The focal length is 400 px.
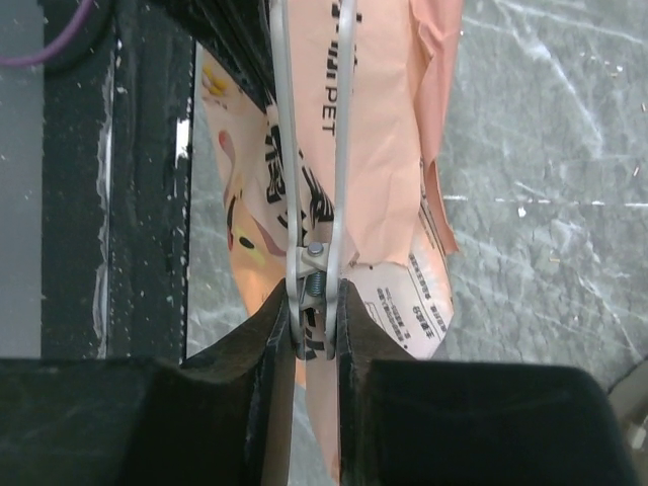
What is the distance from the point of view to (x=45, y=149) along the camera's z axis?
31.2 cm

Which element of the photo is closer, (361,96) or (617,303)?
(361,96)

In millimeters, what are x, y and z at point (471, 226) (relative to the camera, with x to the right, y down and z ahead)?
(106, -11, 302)

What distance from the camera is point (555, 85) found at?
0.973ft

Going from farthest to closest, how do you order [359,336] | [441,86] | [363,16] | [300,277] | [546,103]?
[546,103] > [441,86] > [363,16] > [300,277] > [359,336]

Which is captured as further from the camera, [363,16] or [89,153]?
[89,153]

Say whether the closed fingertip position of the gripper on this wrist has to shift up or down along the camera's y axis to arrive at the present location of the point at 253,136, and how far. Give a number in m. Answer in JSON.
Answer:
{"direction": "up", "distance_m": 0.068}

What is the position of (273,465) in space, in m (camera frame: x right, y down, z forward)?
(-0.012, 0.046, 0.081)

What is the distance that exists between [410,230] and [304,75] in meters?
0.09

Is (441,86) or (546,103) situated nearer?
(441,86)

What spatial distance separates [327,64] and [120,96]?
0.23 meters

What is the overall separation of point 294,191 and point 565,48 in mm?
284

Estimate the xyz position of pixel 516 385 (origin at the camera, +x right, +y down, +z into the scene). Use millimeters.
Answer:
(15, 12, 32)

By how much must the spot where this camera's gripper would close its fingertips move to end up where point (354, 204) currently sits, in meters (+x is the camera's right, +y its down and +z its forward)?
(0.016, -0.035, 0.035)

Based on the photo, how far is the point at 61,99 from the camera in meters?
0.31

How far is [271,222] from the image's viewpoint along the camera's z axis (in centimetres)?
18.7

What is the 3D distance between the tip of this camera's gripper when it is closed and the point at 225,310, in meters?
0.18

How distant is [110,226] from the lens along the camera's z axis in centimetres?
31.2

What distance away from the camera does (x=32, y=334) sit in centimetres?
31.5

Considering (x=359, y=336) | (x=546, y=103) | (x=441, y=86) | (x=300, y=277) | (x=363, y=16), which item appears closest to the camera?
(x=359, y=336)

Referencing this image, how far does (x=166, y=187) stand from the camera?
1.019 feet

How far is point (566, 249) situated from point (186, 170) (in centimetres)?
29.7

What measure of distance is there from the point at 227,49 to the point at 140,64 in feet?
0.79

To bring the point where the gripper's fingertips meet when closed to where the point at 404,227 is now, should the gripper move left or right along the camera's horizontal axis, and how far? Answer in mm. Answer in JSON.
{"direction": "right", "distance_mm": 42}

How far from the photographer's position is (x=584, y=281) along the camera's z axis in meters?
0.30

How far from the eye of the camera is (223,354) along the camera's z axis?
8.0cm

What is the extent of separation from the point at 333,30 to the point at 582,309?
0.27 metres
